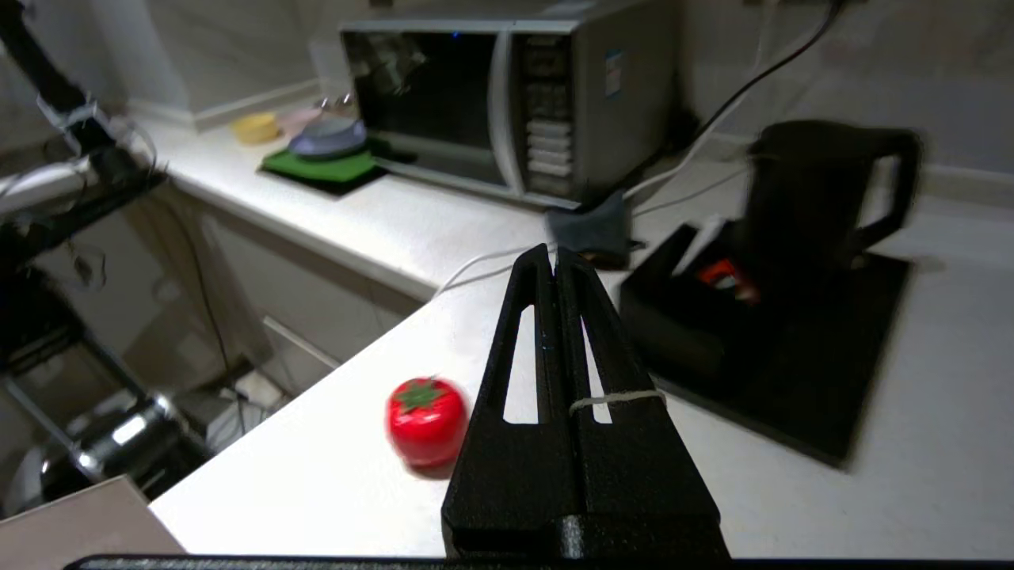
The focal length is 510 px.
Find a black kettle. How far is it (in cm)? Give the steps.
Position in the image: (801, 240)
Edges: (817, 289), (835, 123)
Size in pixels = sqrt((835 - 817)^2 + (289 - 123)^2) = 167 px
True size ≈ 18.0 cm
Distance = focal length * true size / size in pixels = 510 * 18.0 / 167 = 55.0 cm
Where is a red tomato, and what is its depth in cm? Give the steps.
Position in the image: (428, 420)
Edges: (423, 378), (430, 466)
Size in pixels = sqrt((430 - 423)^2 + (466 - 378)^2) = 88 px
True size ≈ 7.5 cm
Distance = focal length * true size / size in pixels = 510 * 7.5 / 88 = 43.5 cm
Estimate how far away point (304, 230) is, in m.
0.871
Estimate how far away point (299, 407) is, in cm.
53.3
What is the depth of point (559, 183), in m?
0.756
